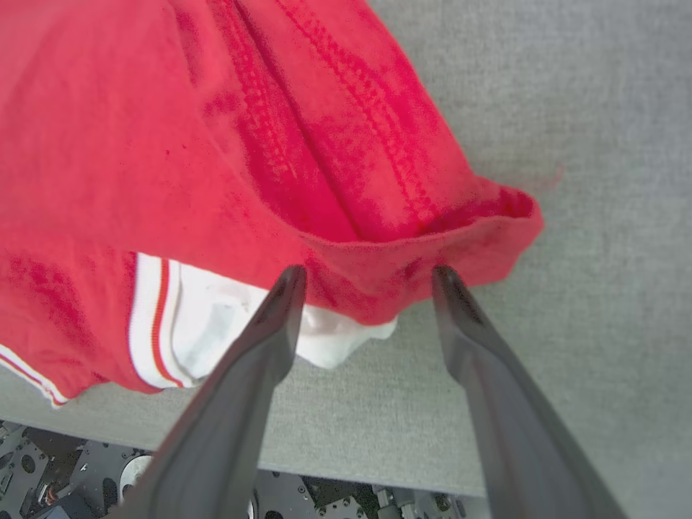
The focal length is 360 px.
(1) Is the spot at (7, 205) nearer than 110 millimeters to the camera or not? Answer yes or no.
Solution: no
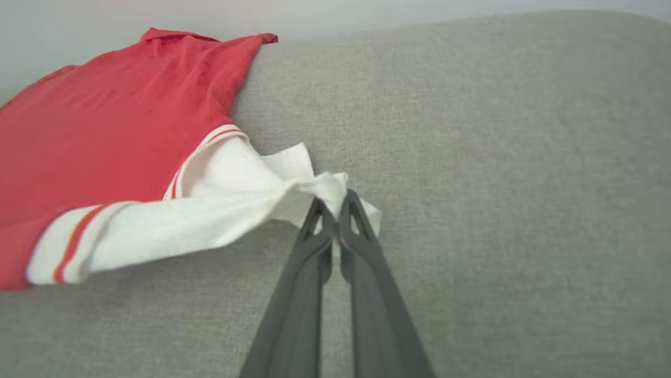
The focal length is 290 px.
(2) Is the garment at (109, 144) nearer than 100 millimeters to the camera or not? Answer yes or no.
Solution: no
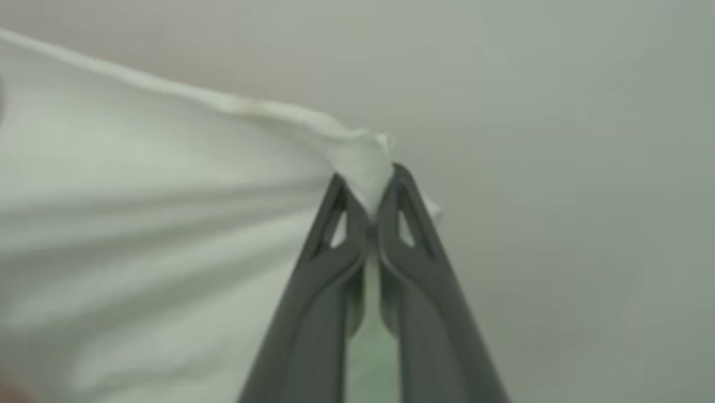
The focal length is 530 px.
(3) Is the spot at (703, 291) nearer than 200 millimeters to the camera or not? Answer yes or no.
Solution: no
